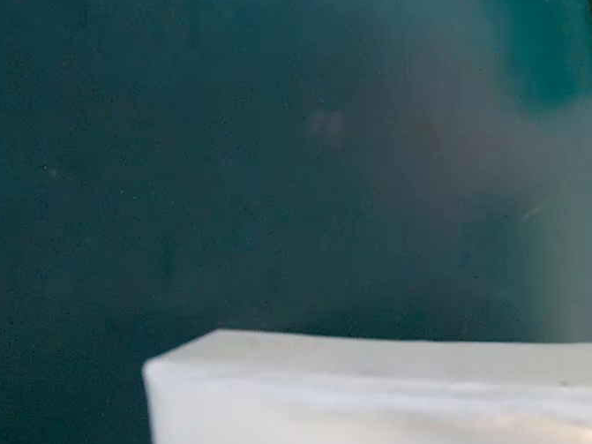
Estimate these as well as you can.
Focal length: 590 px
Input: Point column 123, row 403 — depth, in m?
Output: The camera is 0.102 m from point column 123, row 403.
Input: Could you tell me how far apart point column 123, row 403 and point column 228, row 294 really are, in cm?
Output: Straight line: 2.2 cm.
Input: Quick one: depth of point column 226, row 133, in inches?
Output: Point column 226, row 133 sits about 4.2 in away.
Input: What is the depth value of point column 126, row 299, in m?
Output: Maybe 0.101 m.
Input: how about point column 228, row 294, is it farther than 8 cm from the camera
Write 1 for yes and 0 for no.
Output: 1
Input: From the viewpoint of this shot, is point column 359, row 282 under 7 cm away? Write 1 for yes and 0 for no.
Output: 0
